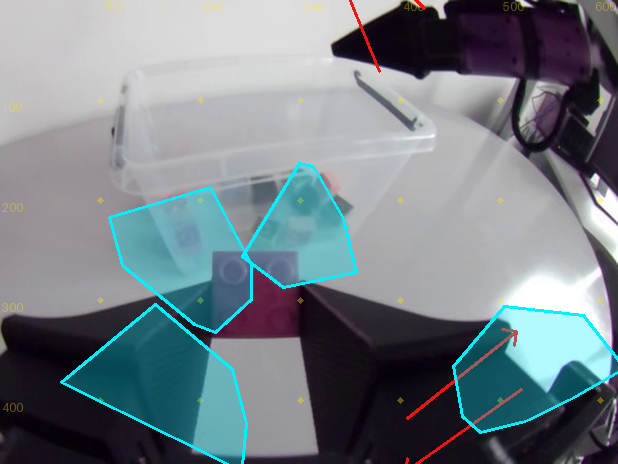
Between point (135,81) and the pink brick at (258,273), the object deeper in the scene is point (135,81).
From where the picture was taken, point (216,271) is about 9.9 centimeters away.
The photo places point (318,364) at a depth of 8.2 centimeters.
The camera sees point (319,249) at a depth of 36.2 centimeters.
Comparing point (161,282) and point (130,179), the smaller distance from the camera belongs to point (130,179).
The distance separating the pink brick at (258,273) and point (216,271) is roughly 1.5 centimeters.
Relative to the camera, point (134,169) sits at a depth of 14.6 centimeters.
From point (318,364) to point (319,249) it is 28.1 centimeters.
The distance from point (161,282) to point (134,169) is 17.7 centimeters.
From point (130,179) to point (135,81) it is 16.1 centimeters.
